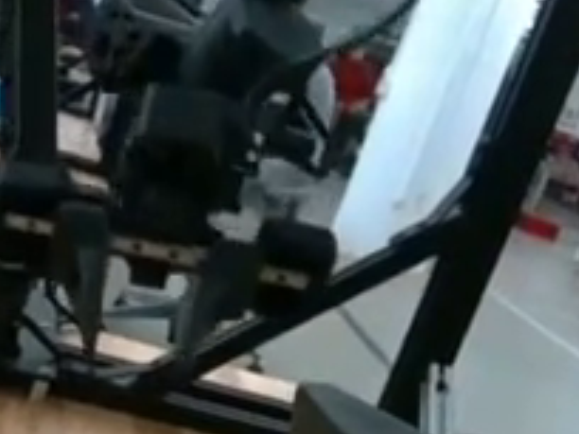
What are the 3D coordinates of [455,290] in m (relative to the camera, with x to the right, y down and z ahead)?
(0.129, 0.062, 0.805)

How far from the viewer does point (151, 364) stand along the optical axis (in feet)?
2.56

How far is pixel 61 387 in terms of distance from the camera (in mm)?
742

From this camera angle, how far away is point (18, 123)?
716mm

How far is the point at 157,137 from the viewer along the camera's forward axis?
18.89 inches

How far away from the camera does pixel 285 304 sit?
1.767ft

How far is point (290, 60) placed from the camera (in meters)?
0.53

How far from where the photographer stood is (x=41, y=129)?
724 millimetres

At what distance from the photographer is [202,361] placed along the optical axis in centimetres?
77.4

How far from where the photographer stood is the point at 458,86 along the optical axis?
488.8 centimetres
